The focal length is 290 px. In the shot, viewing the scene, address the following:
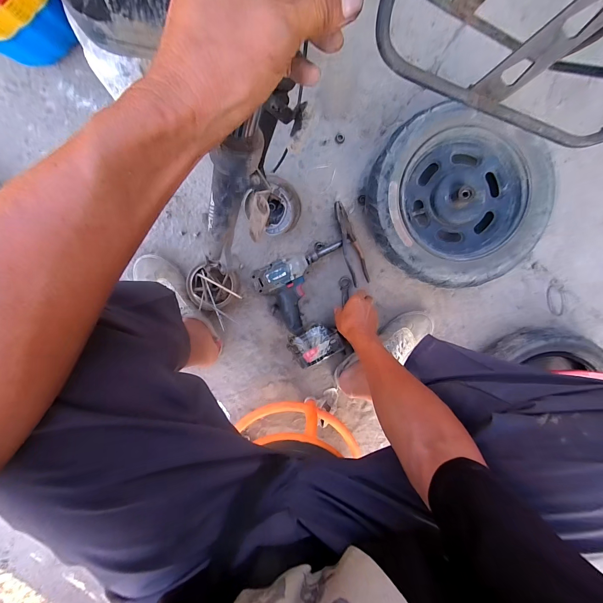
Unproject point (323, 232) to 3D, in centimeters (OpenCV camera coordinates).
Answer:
(5.2, -16.2, 68.2)

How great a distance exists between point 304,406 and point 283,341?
15.6 cm

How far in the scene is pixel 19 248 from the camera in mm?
130

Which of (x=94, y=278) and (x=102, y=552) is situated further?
(x=102, y=552)

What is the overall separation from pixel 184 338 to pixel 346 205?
0.46 metres

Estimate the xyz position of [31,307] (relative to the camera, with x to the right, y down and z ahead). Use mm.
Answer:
(-126, 3, 135)

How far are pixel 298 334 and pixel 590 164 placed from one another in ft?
2.69

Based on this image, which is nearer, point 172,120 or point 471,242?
point 172,120

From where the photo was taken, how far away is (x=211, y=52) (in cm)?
14.7

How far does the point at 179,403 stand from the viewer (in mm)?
309

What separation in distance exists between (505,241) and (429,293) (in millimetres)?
188

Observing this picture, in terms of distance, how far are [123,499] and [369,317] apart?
1.504 ft

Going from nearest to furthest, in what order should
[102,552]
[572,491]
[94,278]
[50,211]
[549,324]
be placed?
1. [50,211]
2. [94,278]
3. [102,552]
4. [572,491]
5. [549,324]

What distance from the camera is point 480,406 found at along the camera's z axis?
385 mm

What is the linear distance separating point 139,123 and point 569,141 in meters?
0.28

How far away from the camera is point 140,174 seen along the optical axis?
0.16m

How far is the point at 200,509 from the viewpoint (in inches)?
12.37

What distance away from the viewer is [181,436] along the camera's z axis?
30.1 cm

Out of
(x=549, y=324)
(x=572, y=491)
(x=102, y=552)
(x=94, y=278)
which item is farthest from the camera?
(x=549, y=324)

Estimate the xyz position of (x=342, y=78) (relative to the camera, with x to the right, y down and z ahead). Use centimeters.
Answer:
(8.8, -48.3, 62.4)

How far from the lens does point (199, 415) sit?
0.33 meters

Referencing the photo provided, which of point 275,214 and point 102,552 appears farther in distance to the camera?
point 275,214

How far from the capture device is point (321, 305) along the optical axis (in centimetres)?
70.5
